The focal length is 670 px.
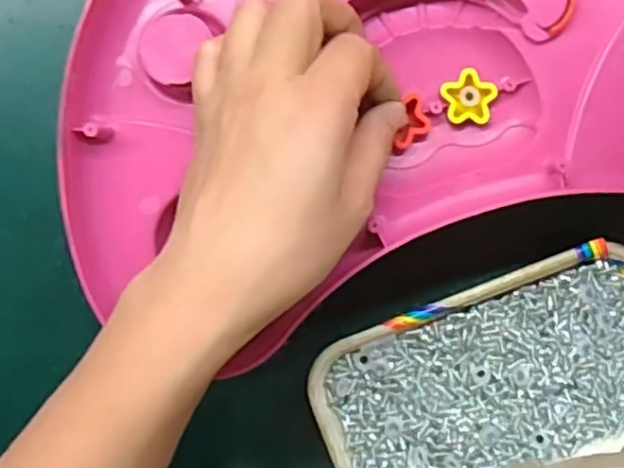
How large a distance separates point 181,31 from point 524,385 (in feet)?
0.77

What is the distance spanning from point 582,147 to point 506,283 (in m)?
0.08

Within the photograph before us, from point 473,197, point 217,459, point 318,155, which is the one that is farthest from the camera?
point 217,459

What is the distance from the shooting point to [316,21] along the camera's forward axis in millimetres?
271

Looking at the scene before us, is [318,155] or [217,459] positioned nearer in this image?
[318,155]

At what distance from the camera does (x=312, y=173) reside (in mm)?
251

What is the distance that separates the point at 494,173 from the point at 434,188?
0.03 m

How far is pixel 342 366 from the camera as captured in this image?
34.1cm

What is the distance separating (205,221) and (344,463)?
155mm

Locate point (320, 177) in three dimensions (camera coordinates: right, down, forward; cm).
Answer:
(0.4, -2.1, 25.3)

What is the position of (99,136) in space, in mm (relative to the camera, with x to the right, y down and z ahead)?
(-93, -45, 319)

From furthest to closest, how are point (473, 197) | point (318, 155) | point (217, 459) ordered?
1. point (217, 459)
2. point (473, 197)
3. point (318, 155)

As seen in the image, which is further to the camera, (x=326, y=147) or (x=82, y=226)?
(x=82, y=226)

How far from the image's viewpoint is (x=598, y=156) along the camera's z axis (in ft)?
0.98

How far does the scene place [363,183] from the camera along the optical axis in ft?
0.91

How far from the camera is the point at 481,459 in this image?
0.34 metres

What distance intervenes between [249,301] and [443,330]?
12.5cm

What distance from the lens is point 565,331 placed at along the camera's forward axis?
0.33m

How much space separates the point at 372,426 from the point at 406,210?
0.11 metres

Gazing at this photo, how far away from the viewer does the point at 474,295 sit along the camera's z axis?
0.32 m

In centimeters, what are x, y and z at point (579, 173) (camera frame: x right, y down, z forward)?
(12.6, -2.8, 29.9)

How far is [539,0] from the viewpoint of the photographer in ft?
0.96

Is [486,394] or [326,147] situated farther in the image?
[486,394]
